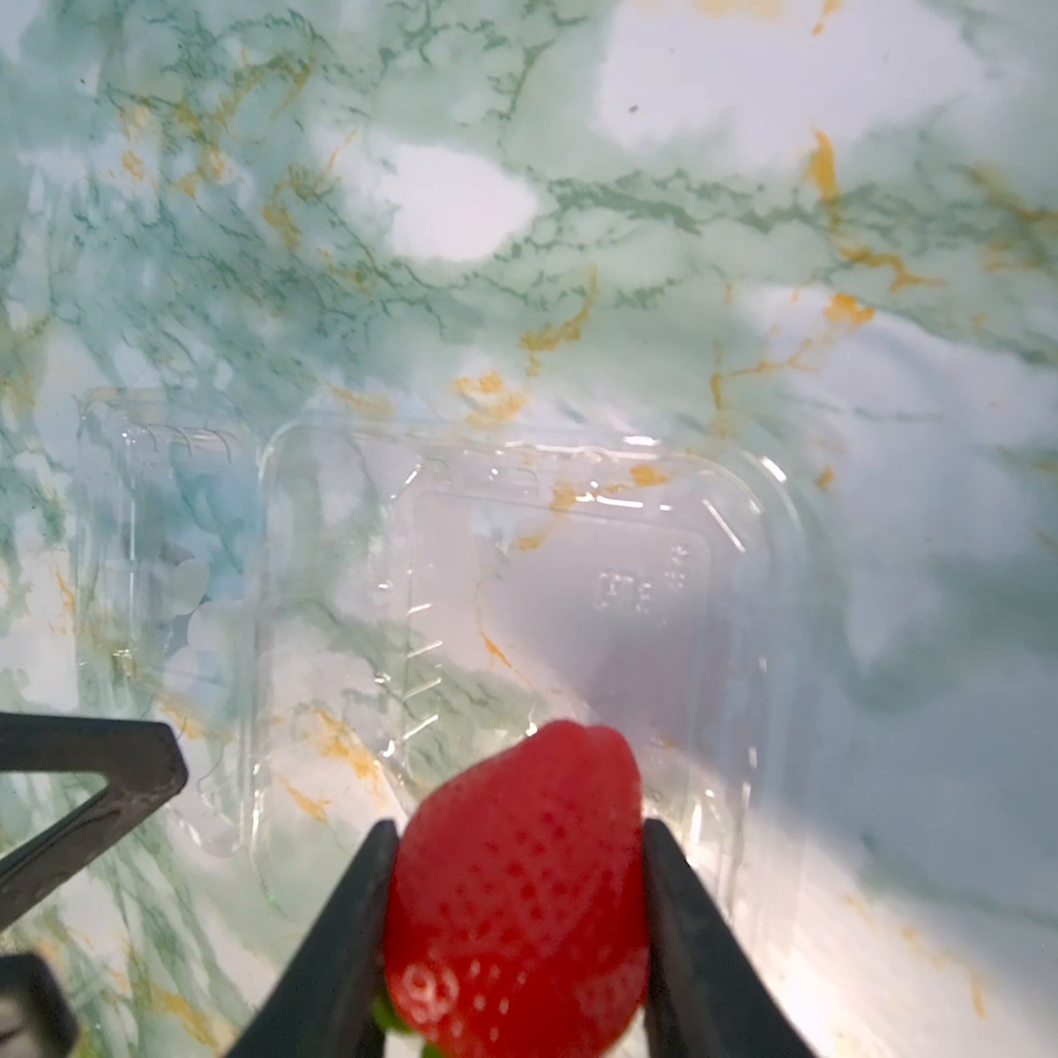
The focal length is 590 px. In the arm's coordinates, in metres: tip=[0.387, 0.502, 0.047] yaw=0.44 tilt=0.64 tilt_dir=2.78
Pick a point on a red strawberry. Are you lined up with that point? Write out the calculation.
Red strawberry: at (518, 898)
Where the gripper would land if it went straight down: (502, 854)
Gap right in the image ≈ 0.011 m
Gap up in the image ≈ 0.006 m, after correcting for the viewing angle (in raw pixels, the point is below the landing spot)
Image right, in the arm's axes = (cos(yaw), sin(yaw)) = (cos(0.44), sin(0.44)) = (0.905, 0.426)
Image up, in the arm's axes = (-sin(yaw), cos(yaw)) = (-0.426, 0.905)
Move = gap right × image right + gap up × image up = 0.011 × (0.905, 0.426) + 0.006 × (-0.426, 0.905) = (0.007, 0.010) m
Goal = tip + move = (0.387, 0.502) + (0.007, 0.010) = (0.394, 0.512) m
Length of the move = √(0.007² + 0.010²) = 0.012 m
Lined up (within 0.02 m)? 0.012 < 0.02, so yes
